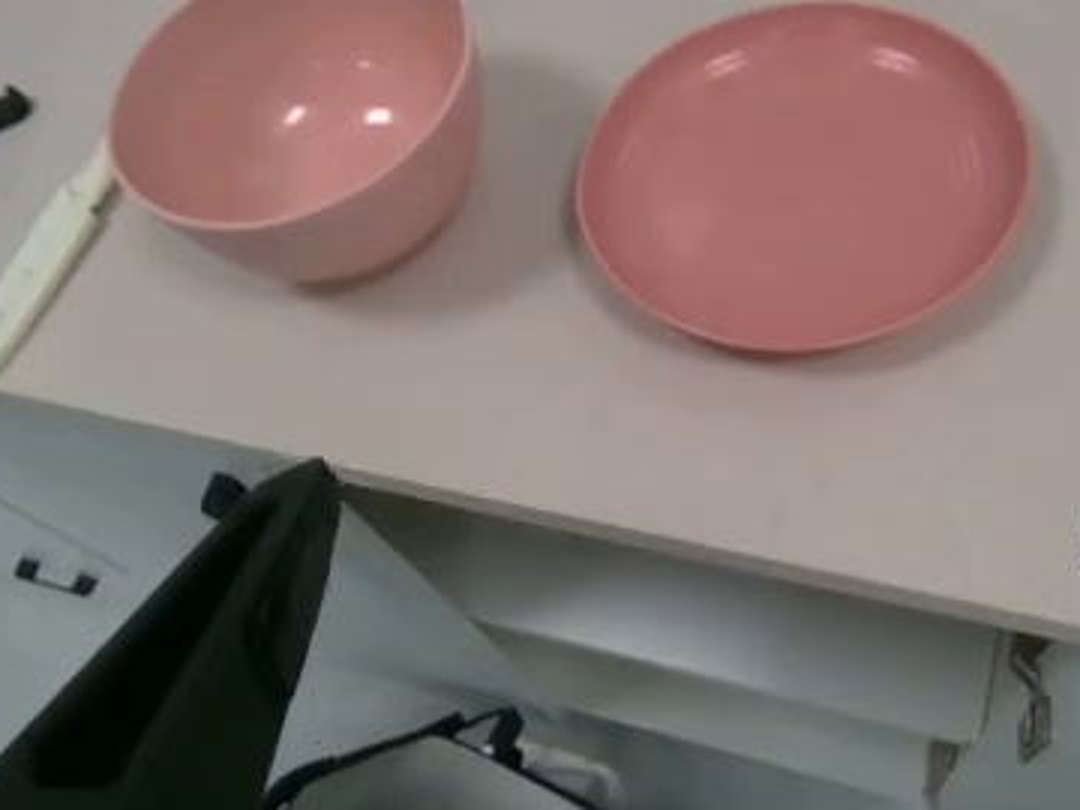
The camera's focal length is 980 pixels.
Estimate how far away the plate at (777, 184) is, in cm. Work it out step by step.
Actual size ≈ 16.8 cm
Endpoints: (584, 233), (1027, 123)
Size in pixels = √((1027 - 584)² + (233 - 123)²) = 456 px
Distance = focal length · actual size / size in pixels = 980 · 16.8 / 456 = 36.1 cm
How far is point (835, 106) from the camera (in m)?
0.398
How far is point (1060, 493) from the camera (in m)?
0.319
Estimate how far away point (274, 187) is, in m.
0.423
